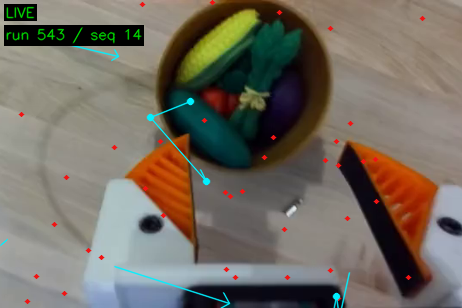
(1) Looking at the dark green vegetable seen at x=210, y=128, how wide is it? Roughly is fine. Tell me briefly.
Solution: About 36 millimetres across.
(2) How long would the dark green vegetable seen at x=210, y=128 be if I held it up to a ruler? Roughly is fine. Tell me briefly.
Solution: I'd guess 95 millimetres.
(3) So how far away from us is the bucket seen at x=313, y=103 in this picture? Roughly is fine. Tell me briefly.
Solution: That's 274 millimetres.
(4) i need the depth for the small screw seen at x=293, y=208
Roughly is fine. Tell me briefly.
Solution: Somewhere near 351 millimetres.
